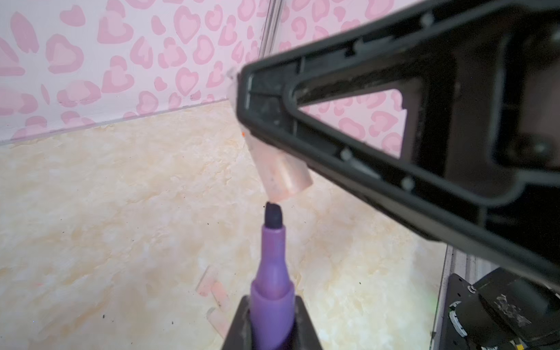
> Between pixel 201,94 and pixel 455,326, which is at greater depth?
pixel 201,94
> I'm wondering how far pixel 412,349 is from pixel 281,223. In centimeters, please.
40.6 centimetres
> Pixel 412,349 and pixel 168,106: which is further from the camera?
pixel 168,106
